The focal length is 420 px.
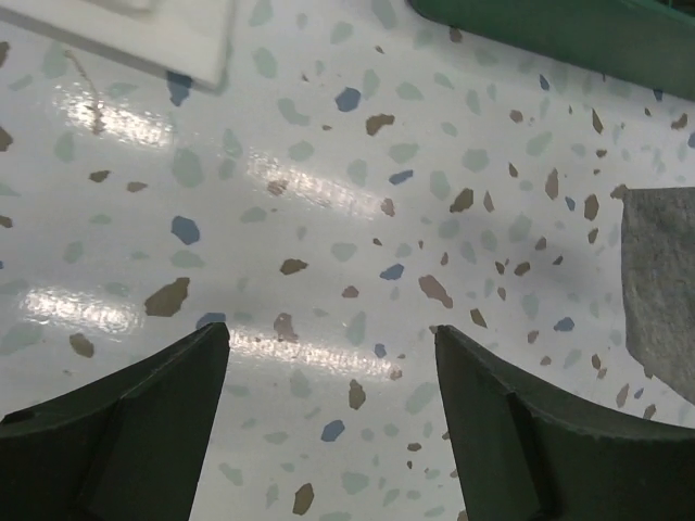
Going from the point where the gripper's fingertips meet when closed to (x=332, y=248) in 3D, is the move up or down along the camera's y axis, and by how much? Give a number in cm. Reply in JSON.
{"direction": "up", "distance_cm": 3.4}

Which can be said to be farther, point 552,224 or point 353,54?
point 552,224

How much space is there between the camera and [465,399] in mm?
111

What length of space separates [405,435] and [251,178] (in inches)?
7.38

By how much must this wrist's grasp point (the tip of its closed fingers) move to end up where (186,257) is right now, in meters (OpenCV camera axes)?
(-0.079, -0.028, 0.070)

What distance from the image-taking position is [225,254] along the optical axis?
225 mm

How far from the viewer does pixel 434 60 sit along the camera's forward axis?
0.252 meters

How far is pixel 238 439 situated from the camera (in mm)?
238

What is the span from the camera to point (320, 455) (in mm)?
257

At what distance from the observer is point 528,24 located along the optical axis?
228 millimetres

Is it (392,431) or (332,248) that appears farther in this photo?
(392,431)

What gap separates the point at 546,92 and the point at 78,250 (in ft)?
0.967

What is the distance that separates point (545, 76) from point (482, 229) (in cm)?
11.2

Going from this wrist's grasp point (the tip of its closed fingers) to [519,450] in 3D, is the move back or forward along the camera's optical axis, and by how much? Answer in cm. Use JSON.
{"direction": "back", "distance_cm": 7.1}

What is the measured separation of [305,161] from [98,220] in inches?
4.24

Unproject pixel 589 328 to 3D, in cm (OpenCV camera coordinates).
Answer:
(17.9, 4.9, 32.0)

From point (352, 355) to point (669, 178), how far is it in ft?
0.948

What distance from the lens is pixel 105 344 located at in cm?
21.0

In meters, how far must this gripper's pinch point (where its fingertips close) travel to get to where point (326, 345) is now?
0.105

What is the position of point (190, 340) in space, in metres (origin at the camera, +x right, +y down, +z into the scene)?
(-0.048, 0.022, 0.123)

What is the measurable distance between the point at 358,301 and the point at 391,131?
102mm

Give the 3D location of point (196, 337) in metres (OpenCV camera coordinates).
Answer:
(-0.047, 0.022, 0.126)

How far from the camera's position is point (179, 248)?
0.217 meters

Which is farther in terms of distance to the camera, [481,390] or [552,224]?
[552,224]

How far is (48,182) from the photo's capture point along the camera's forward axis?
19.4 cm

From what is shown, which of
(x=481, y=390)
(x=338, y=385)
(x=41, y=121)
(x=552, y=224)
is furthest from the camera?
(x=552, y=224)

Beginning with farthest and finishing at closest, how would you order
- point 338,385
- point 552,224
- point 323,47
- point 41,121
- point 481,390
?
point 552,224, point 338,385, point 323,47, point 41,121, point 481,390
